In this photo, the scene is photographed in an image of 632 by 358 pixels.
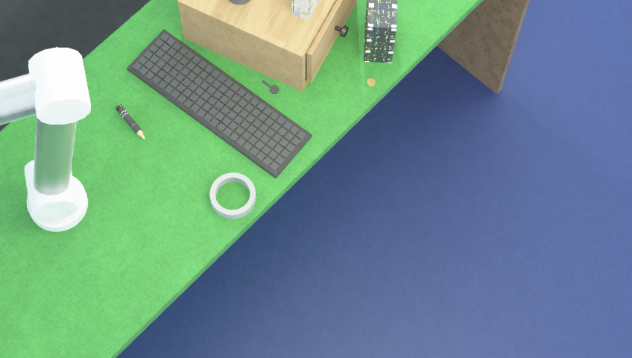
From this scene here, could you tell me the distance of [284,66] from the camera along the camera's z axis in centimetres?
279.9

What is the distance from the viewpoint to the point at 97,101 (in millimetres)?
2855

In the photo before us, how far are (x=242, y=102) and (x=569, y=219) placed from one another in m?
1.23

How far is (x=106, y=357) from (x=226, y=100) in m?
0.63

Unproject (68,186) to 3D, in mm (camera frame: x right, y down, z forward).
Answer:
(-515, 15, 2629)

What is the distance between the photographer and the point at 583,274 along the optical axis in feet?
11.72

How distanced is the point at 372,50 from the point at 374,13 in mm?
112

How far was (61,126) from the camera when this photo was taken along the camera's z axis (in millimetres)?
2342

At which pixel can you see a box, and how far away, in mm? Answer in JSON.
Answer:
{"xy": [380, 30], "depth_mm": 2765}

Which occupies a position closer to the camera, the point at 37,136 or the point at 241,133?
the point at 37,136

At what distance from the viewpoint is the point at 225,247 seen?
2.73m

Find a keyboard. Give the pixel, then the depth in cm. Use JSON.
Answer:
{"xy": [220, 103], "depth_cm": 283.8}

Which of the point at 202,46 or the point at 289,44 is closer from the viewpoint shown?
the point at 289,44

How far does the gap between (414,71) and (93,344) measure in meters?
1.55

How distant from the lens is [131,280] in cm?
269.3

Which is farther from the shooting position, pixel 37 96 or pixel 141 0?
pixel 141 0

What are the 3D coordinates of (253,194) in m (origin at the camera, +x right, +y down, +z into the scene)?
(-0.137, 0.033, 2.746)

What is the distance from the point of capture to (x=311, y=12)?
2.75 meters

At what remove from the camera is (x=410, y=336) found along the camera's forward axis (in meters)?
3.50
